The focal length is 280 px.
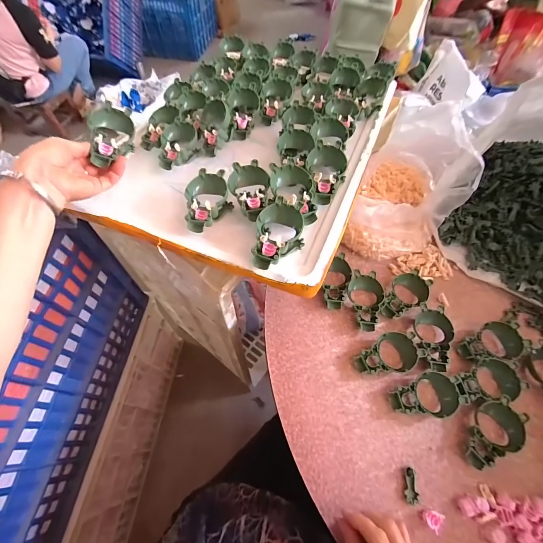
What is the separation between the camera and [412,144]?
0.536 m

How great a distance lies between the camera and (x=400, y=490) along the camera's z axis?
1.188 ft

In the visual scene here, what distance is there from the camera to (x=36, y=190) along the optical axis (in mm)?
310

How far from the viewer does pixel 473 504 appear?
0.350 m

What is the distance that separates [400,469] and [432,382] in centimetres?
13.1

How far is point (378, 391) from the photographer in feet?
1.383

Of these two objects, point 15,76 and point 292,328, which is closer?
point 292,328

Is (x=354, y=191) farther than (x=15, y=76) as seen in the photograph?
No

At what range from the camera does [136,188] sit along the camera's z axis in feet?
1.512

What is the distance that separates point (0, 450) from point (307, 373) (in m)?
0.470

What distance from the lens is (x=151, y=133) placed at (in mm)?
503

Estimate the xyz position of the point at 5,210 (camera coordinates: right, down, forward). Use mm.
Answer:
(-275, -63, 290)

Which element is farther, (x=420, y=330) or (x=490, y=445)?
(x=420, y=330)

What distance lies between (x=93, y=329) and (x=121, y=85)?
7.292 ft

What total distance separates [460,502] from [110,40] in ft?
9.708

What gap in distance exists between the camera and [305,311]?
0.475 metres

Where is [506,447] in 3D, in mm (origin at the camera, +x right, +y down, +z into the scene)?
(323, 242, 386)

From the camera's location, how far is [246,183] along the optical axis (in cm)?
41.9

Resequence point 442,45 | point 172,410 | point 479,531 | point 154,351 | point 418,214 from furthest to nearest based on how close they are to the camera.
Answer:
point 442,45 > point 172,410 > point 154,351 > point 418,214 > point 479,531

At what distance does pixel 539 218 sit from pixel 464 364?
343mm

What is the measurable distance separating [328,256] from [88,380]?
1.912 feet

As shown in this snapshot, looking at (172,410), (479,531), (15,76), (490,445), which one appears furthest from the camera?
(15,76)

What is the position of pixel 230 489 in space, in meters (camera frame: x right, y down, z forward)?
(-0.067, 0.357, 0.460)
